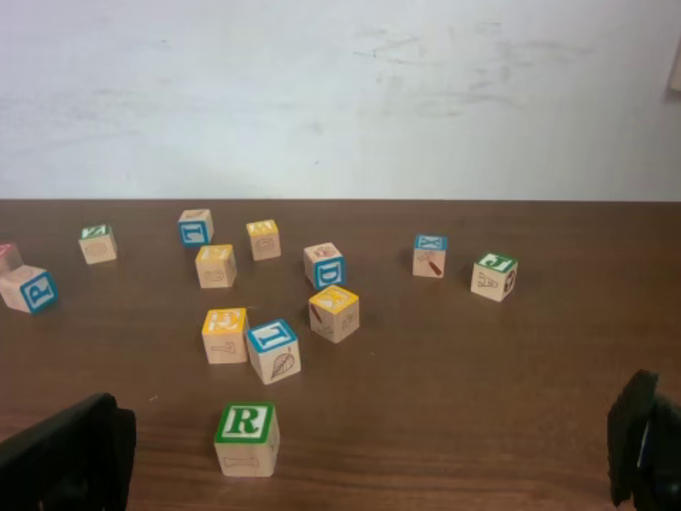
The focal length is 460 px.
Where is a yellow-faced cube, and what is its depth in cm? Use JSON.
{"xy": [332, 304], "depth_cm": 36.9}
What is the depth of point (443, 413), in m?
0.31
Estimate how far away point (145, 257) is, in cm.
50.5
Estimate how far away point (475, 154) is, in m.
0.59
